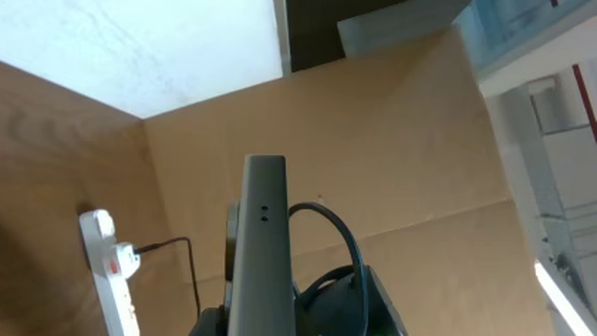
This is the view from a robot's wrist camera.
1. Estimate depth: the point at (347, 255). Give it in centimetres. Tell me briefly.
Estimated at 106.7 centimeters.
2. The point at (228, 130) vs the point at (533, 182), which is nearer the lens? Answer in a sentence.
The point at (228, 130) sits closer.
3. Range to the point at (73, 217), in centimetres? Answer in a sentence.
The point at (73, 217) sits about 64.4 centimeters away.
